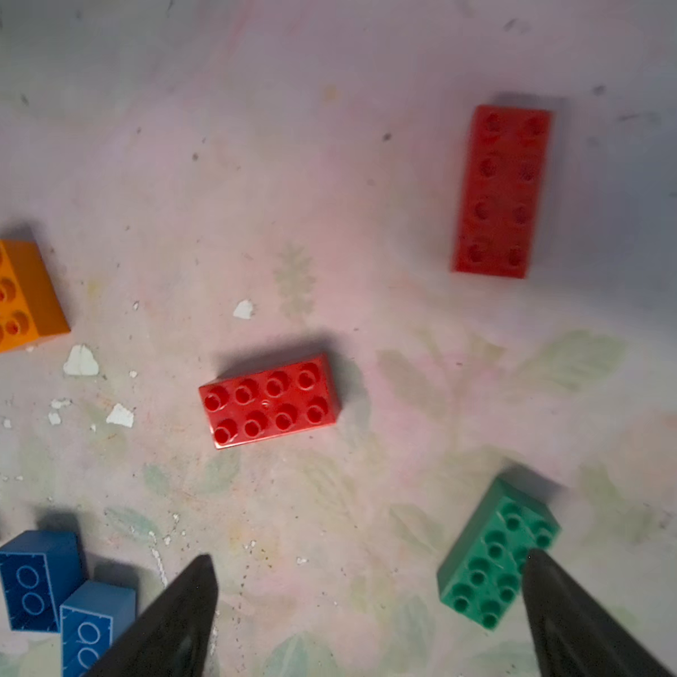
After a horizontal flip of the image, would the red studded plastic brick seen at (510, 132) sit on the left side of the orange studded plastic brick seen at (10, 299)?
yes
Suppose the red studded plastic brick seen at (510, 132) stays put and the orange studded plastic brick seen at (10, 299) gets nudged toward it. Seen from the camera, does the orange studded plastic brick seen at (10, 299) slide right or left?
right
